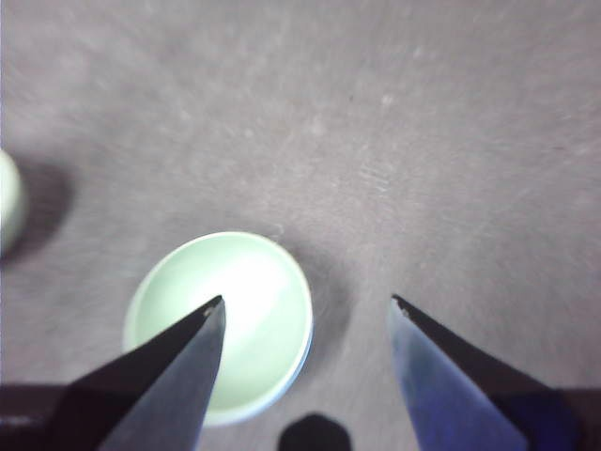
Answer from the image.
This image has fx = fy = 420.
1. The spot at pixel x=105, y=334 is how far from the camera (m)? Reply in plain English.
In this image, the depth of the spot at pixel x=105, y=334 is roughly 0.365 m.
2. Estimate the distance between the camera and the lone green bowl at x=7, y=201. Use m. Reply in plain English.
Looking through the camera, the lone green bowl at x=7, y=201 is about 0.373 m away.
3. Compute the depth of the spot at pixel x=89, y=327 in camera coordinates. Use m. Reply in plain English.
The distance between the camera and the spot at pixel x=89, y=327 comes out to 0.368 m.
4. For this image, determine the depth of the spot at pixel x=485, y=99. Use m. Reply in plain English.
The camera is separated from the spot at pixel x=485, y=99 by 0.473 m.
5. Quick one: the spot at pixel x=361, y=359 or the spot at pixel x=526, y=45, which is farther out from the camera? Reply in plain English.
Given the spot at pixel x=526, y=45 and the spot at pixel x=361, y=359, the farther one from the lens is the spot at pixel x=526, y=45.
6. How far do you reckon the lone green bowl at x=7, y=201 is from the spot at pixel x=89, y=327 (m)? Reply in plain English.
The 3D distance between the lone green bowl at x=7, y=201 and the spot at pixel x=89, y=327 comes to 0.133 m.
